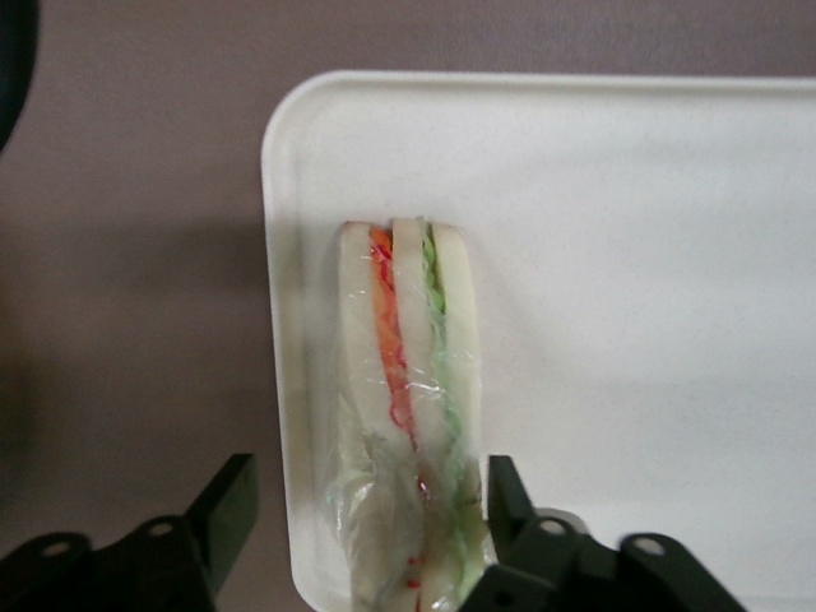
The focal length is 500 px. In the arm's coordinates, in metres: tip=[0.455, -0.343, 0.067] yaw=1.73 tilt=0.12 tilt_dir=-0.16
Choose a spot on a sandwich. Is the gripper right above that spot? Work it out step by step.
Sandwich: at (408, 422)
Going straight down, the gripper lands at: (374, 471)
Error right in the picture ≈ 0.012 m
Error up in the picture ≈ 0.019 m
Picture right, in the arm's axes = (cos(yaw), sin(yaw)) = (cos(1.73), sin(1.73)) = (-0.159, 0.987)
Picture up, in the arm's axes = (-sin(yaw), cos(yaw)) = (-0.987, -0.159)
Move = error right * picture right + error up * picture up = 0.012 * (-0.159, 0.987) + 0.019 * (-0.987, -0.159) = (-0.021, 0.009) m
Target = tip + move = (0.455, -0.343) + (-0.021, 0.009) = (0.434, -0.334) m
Distance to move = sqrt((-0.021)^2 + 0.009^2) = 0.023 m
Lined up (within 0.02 m)? 0.023 >= 0.02, so no
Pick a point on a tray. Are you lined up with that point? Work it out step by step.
Tray: at (638, 255)
Going straight down, the gripper lands at: (374, 471)
Error right in the picture ≈ 0.107 m
Error up in the picture ≈ 0.060 m
Picture right, in the arm's axes = (cos(yaw), sin(yaw)) = (cos(1.73), sin(1.73)) = (-0.159, 0.987)
Picture up, in the arm's axes = (-sin(yaw), cos(yaw)) = (-0.987, -0.159)
Move = error right * picture right + error up * picture up = 0.107 * (-0.159, 0.987) + 0.060 * (-0.987, -0.159) = (-0.076, 0.096) m
Target = tip + move = (0.455, -0.343) + (-0.076, 0.096) = (0.379, -0.247) m
Distance to move = sqrt((-0.076)^2 + 0.096^2) = 0.122 m
Lined up (within 0.02 m)? 0.122 >= 0.02, so no
